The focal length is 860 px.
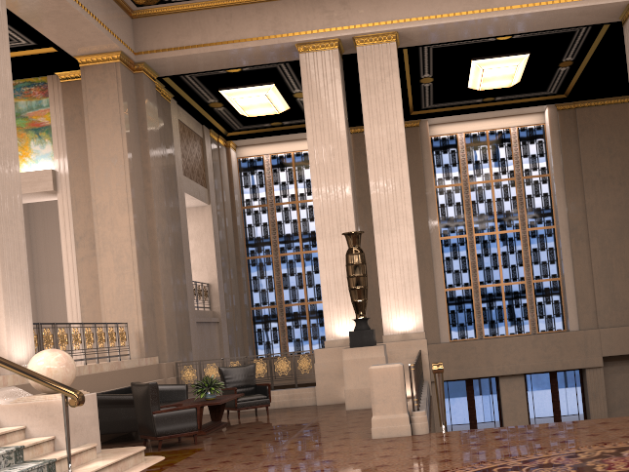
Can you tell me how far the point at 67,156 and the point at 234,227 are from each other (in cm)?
687

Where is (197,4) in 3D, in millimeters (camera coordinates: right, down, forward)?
(-2042, -4054, 15652)

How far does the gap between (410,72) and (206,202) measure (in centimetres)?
556

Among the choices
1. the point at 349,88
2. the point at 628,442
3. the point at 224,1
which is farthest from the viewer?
the point at 349,88

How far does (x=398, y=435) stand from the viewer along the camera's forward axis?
9407mm

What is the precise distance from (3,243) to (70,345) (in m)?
2.38

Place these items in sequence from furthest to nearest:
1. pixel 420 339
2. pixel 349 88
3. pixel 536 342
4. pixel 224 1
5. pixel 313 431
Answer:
pixel 536 342 > pixel 349 88 > pixel 224 1 > pixel 420 339 > pixel 313 431

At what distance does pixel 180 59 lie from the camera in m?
15.8

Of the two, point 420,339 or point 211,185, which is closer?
point 420,339

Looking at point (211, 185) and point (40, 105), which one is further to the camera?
point (211, 185)

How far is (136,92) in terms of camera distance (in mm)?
15874

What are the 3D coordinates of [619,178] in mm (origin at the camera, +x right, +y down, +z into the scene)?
(7551, -1411, 21048)

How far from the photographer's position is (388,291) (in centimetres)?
1489

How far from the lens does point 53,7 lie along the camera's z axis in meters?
13.1

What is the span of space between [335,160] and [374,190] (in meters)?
0.87

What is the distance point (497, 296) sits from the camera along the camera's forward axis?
2182 cm

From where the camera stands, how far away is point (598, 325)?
2076 centimetres

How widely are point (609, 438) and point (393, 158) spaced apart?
26.6 feet

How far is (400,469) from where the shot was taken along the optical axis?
7.25 meters

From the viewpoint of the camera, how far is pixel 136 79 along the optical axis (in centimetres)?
1589

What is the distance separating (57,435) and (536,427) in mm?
5018

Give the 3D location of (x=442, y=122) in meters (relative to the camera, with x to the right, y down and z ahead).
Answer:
(3.31, -2.92, 22.35)
